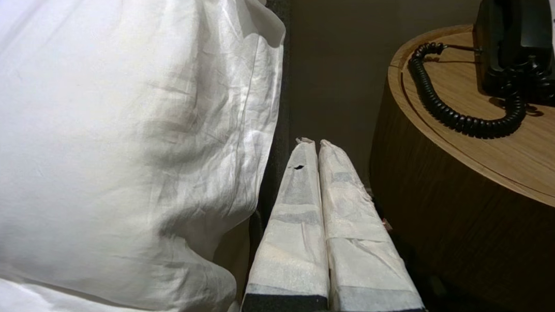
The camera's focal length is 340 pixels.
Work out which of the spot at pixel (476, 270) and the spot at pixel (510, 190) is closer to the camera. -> The spot at pixel (510, 190) is closer to the camera.
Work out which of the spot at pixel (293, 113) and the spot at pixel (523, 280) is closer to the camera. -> The spot at pixel (523, 280) is closer to the camera.
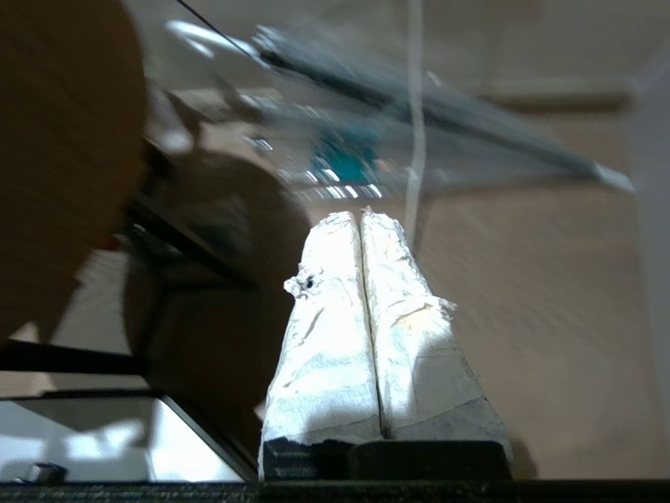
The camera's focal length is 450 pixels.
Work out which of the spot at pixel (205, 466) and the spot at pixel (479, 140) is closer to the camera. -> The spot at pixel (205, 466) is closer to the camera.
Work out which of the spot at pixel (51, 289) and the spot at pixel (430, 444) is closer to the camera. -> The spot at pixel (430, 444) is closer to the camera.
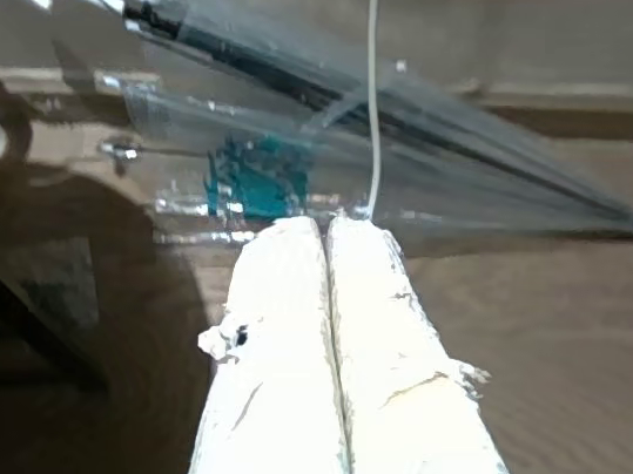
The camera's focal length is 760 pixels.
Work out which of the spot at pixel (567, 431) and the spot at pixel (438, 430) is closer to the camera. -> The spot at pixel (438, 430) is closer to the camera.
